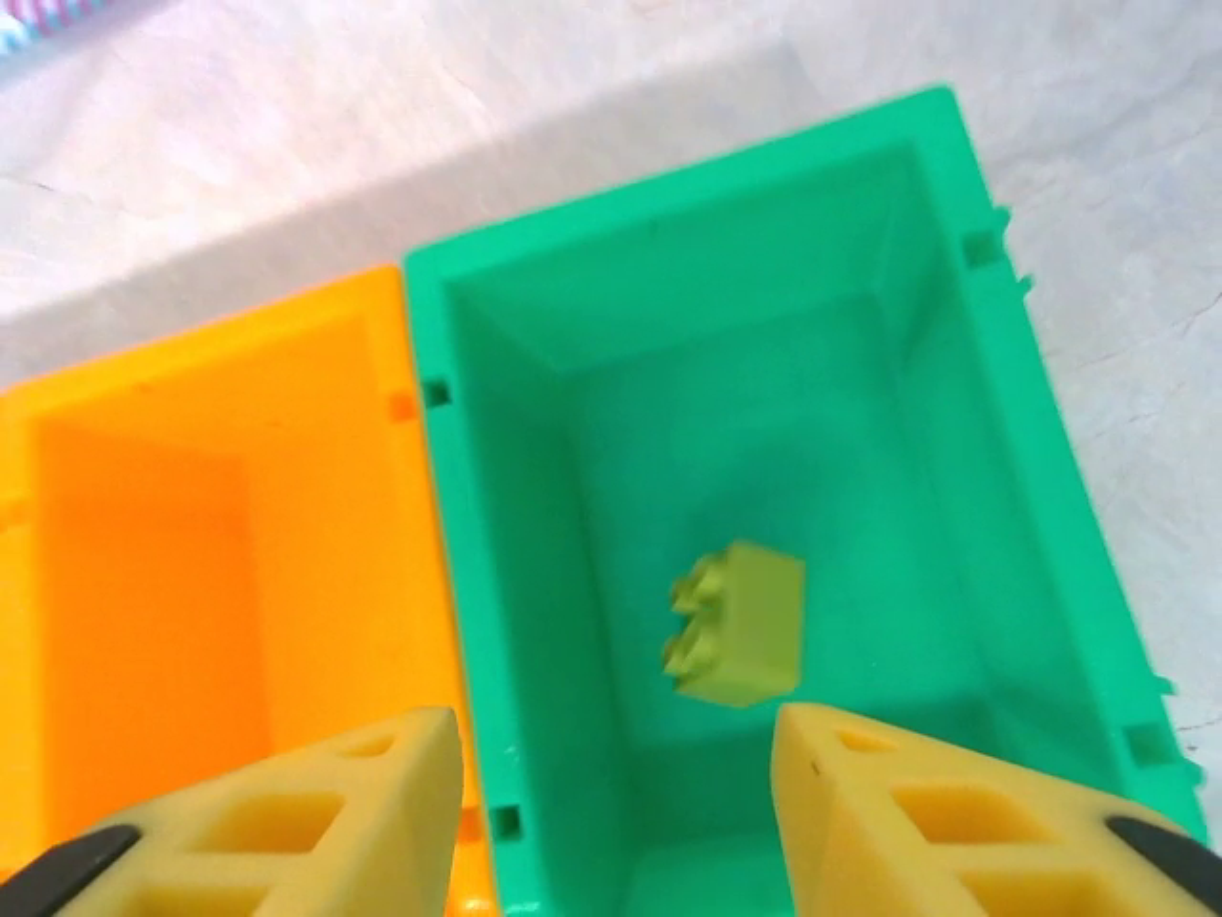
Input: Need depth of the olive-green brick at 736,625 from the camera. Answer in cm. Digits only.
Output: 17
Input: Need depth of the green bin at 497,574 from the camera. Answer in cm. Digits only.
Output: 15
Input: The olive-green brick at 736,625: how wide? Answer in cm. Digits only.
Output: 3
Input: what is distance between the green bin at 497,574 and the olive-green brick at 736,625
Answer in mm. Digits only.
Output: 57
